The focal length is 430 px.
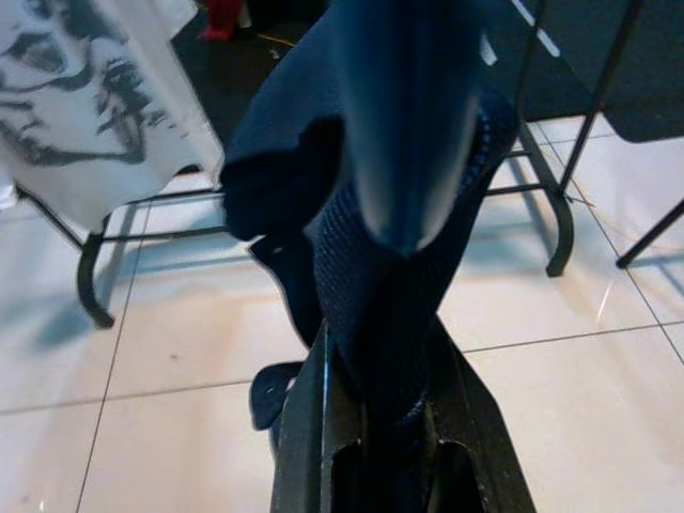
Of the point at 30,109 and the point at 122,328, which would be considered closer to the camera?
the point at 30,109

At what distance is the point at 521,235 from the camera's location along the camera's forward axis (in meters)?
0.918

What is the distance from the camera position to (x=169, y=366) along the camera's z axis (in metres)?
0.804

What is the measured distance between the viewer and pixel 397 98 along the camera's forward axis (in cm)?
5.8

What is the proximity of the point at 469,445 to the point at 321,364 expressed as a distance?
0.025m

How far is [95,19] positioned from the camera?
0.603 meters

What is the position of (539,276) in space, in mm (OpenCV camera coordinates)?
(395, 53, 856)

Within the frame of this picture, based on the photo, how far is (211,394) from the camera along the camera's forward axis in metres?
0.767

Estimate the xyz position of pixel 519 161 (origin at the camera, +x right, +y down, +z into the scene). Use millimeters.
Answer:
(443, -215, 1063)

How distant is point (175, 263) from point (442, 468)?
957mm

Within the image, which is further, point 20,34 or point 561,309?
point 561,309

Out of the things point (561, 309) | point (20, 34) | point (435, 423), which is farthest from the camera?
point (561, 309)

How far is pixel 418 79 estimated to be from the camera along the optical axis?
0.185 feet

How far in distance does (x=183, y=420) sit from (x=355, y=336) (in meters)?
0.788

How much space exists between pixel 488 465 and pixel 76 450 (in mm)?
876

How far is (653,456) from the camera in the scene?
651 millimetres

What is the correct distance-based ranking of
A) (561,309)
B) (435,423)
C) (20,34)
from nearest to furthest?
(435,423) → (20,34) → (561,309)

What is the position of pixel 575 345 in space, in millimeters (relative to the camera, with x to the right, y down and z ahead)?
(418, 171, 765)

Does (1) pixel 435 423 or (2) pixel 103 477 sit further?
(2) pixel 103 477

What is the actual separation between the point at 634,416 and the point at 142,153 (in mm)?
931

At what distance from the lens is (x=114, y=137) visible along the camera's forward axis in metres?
0.719

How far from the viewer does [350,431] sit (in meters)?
0.066

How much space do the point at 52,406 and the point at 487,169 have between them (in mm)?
944
